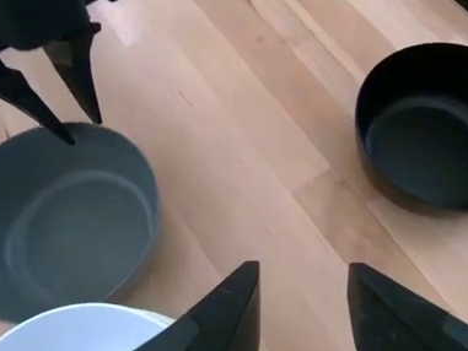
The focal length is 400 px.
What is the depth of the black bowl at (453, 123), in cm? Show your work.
True size ≈ 14.8 cm
Edges: (455, 44), (455, 210)
Size in the image = 210 - 44 = 166 px
Distance = focal length · true size / size in the image = 400 · 14.8 / 166 = 35.7 cm
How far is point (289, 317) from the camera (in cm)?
32.3
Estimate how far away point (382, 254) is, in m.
0.341
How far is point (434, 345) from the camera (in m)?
0.063
